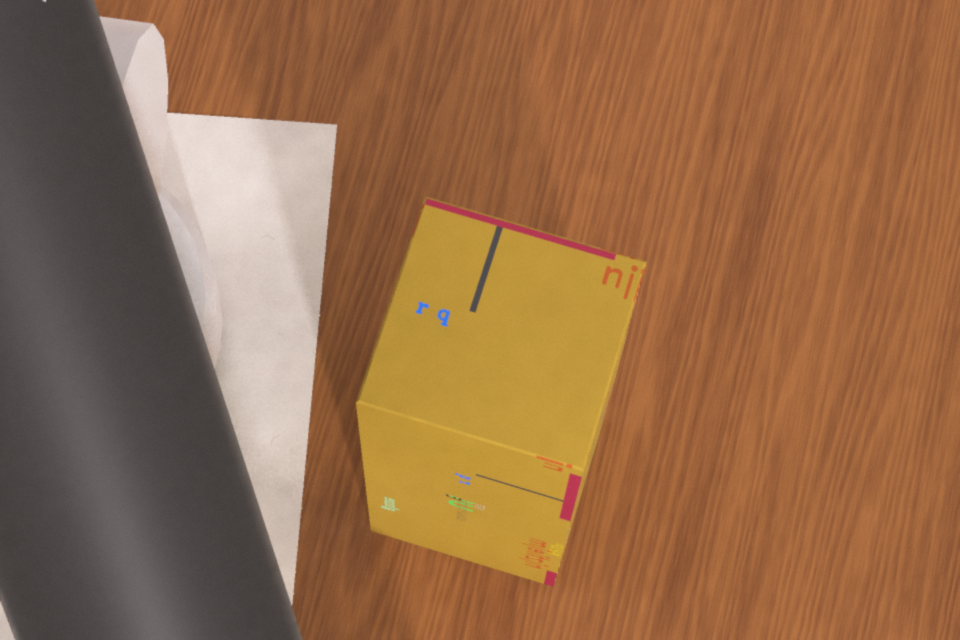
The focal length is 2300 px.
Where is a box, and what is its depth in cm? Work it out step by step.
Position in the image: (491, 387)
Edge pixels: (372, 355), (601, 424)
Apparent size = √((601 − 372)² + (424 − 355)²) = 239 px
Actual size ≈ 7.6 cm
Depth = focal length × actual size ÷ apparent size = 2300 × 7.6 ÷ 239 = 73.1 cm
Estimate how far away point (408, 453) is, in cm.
77.0
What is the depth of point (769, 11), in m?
0.98
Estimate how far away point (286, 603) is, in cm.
68.5
